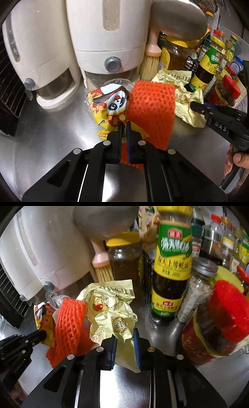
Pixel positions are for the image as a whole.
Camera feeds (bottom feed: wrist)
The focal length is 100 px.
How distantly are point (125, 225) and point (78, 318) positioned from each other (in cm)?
14.6

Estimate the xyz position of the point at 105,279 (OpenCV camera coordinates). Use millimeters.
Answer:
(-43, -66, 212)

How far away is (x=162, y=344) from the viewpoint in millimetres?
145

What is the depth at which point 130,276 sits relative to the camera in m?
0.165

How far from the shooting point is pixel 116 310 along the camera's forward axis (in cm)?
13.8

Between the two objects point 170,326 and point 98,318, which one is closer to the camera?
point 98,318

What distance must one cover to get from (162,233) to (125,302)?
10.8 centimetres

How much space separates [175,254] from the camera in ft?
0.240

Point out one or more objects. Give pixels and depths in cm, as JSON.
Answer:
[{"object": "crumpled yellow paper", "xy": [112, 315], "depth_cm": 12.4}, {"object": "sauce bottle", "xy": [171, 276], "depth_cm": 9.2}]

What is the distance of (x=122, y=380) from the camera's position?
0.117 meters

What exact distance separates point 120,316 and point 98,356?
0.066 m

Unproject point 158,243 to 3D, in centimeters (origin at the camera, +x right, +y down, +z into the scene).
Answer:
(3.7, -6.8, 8.1)

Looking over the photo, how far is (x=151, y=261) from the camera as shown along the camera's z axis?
133mm

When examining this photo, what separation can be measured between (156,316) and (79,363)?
0.138 metres

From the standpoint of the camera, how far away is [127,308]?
143 mm

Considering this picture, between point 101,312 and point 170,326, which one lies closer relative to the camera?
point 101,312

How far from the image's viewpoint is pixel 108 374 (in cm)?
12.6
